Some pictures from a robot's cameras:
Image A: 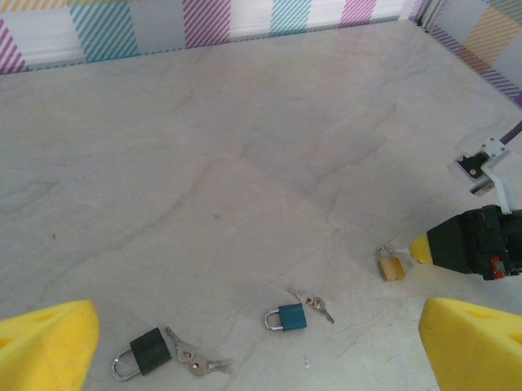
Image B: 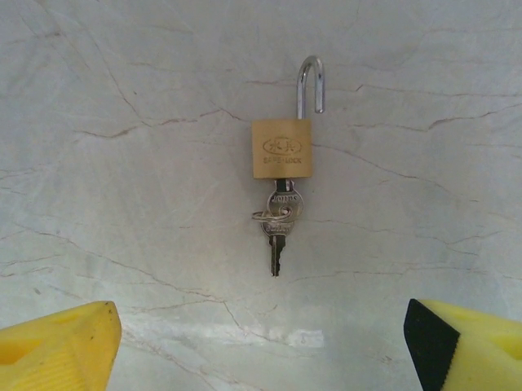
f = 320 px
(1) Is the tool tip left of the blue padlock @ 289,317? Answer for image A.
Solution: Yep
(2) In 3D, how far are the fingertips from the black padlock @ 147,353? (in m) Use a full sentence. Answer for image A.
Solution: Measured from the fingertips, the black padlock @ 147,353 is 0.243m away.
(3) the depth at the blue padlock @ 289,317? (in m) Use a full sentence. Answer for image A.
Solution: The range from the camera to the blue padlock @ 289,317 is 0.322m.
